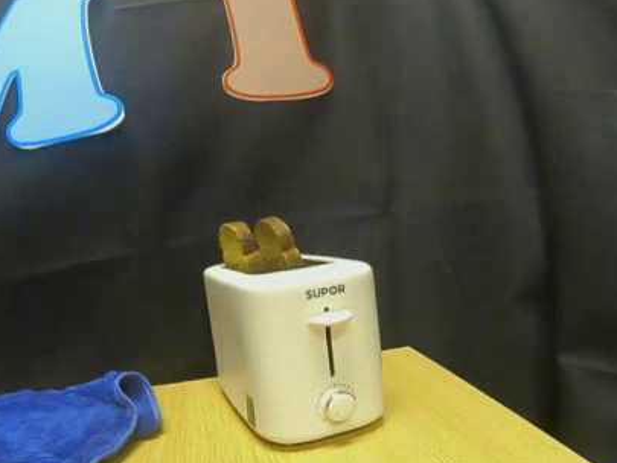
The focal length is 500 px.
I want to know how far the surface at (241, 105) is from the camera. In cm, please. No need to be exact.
~67 centimetres
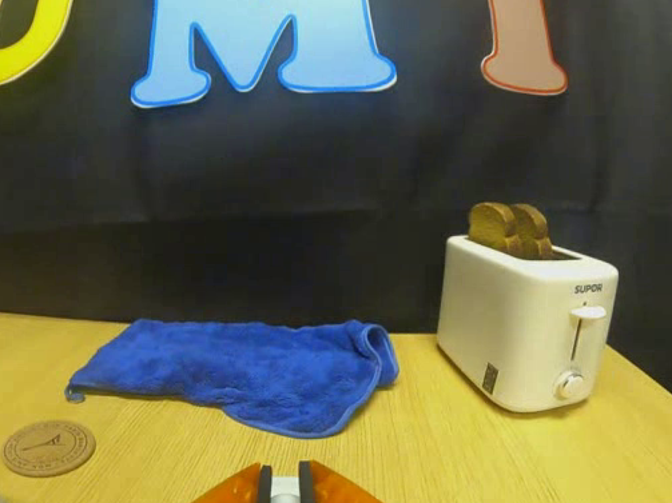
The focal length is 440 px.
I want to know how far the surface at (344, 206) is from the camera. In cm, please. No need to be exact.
~60 centimetres
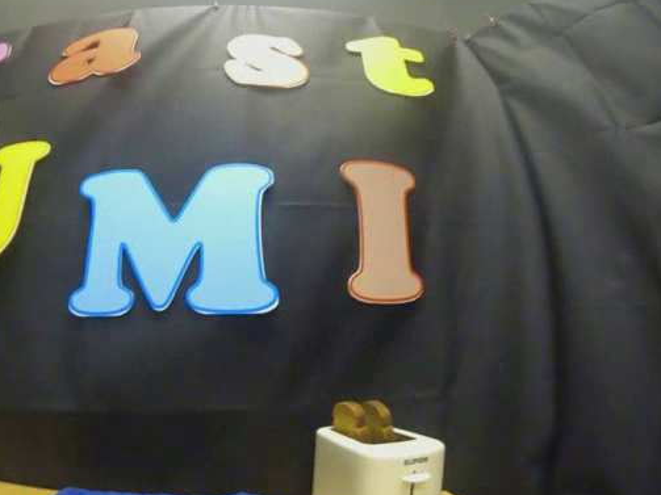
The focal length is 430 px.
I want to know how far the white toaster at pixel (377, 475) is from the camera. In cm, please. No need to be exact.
~43 centimetres
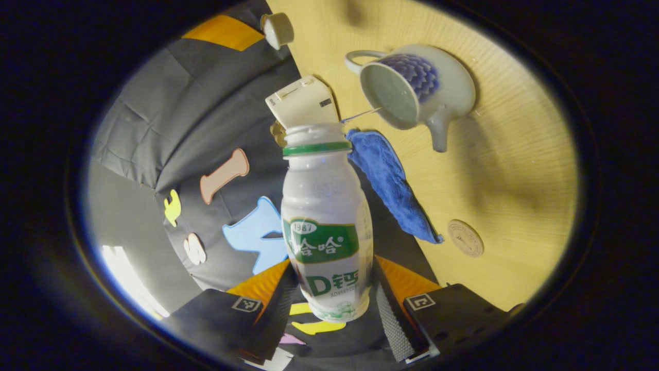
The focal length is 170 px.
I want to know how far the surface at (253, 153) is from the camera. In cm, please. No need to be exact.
~66 centimetres
